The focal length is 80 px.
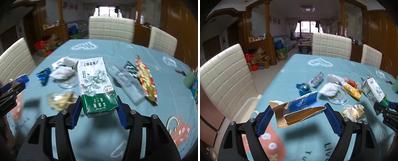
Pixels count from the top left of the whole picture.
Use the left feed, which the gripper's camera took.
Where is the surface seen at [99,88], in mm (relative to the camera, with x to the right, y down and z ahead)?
(0, 12, 111)

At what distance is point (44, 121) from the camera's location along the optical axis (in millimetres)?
53

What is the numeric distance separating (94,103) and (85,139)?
3.96 inches

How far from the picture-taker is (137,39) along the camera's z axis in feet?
4.990

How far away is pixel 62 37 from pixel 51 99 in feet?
7.618

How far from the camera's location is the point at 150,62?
32.4 cm

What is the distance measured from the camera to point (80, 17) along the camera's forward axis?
3.671 meters

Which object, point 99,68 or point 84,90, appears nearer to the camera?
point 84,90

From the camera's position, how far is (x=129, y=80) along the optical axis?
23.9 centimetres

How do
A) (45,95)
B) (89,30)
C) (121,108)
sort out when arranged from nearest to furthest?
(121,108) < (45,95) < (89,30)

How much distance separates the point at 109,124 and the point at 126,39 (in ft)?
2.152

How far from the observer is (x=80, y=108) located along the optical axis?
98mm

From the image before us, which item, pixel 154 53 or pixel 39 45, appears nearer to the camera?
pixel 154 53

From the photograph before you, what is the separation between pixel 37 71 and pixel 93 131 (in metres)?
0.350

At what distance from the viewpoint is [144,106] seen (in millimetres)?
171

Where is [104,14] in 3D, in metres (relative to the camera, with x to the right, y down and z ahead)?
(0.401, -4.658, 3.980)

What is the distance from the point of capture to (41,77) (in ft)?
0.685
